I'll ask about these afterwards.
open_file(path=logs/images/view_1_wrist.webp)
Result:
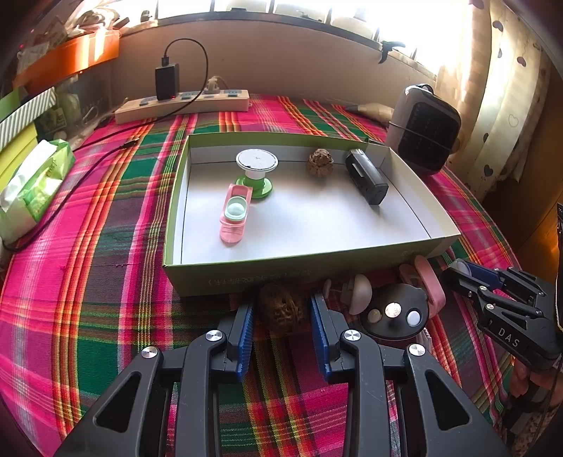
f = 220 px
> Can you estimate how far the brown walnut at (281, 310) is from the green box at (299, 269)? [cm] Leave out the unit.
2.6
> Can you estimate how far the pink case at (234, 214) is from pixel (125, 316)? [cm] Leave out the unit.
9.9
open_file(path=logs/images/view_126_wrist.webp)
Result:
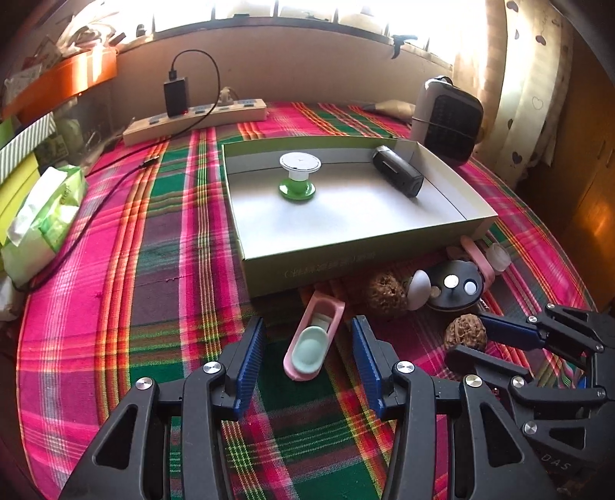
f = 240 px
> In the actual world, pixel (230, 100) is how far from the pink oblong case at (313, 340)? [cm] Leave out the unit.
40.7
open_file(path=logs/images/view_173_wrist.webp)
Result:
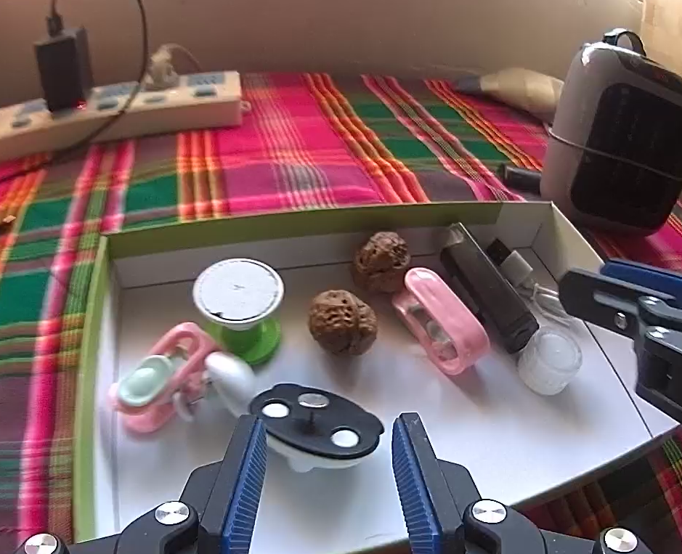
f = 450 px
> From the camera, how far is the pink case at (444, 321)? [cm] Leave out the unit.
17.9
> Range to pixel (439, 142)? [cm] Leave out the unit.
36.3
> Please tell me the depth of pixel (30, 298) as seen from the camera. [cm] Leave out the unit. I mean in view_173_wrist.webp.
19.3
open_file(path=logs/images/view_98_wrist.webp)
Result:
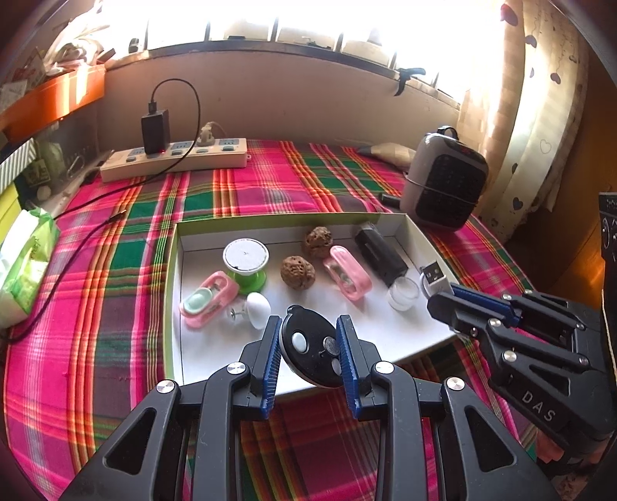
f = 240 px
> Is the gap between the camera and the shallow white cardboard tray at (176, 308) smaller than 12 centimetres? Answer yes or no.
No
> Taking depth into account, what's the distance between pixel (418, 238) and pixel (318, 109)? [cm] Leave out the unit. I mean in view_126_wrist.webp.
40.7
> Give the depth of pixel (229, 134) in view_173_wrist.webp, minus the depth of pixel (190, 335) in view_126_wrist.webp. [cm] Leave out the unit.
21.0
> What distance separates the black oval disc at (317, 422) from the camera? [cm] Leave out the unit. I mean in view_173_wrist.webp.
14.1
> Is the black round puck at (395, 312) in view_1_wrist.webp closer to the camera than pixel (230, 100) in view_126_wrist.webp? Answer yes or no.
Yes
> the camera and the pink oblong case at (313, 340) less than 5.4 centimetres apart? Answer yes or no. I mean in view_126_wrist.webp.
No
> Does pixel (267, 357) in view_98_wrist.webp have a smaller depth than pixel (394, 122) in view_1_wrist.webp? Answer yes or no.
Yes
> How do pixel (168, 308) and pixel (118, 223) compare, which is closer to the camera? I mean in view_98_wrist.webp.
pixel (168, 308)
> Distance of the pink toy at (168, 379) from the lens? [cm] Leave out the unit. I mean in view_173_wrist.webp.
14.5
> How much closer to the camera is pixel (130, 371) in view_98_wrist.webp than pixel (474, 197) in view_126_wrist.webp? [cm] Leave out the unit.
8.0
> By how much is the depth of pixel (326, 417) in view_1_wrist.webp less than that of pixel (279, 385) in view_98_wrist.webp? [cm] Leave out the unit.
5.3
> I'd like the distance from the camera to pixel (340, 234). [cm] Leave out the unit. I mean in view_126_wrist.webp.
17.9
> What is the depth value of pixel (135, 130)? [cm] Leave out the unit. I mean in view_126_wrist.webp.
26.7
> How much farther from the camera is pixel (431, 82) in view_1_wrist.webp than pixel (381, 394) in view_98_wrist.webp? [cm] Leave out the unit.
34.8
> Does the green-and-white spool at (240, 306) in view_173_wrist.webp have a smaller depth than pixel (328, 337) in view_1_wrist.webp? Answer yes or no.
No
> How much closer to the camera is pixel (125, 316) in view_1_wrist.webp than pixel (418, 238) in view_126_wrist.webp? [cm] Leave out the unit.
4.5
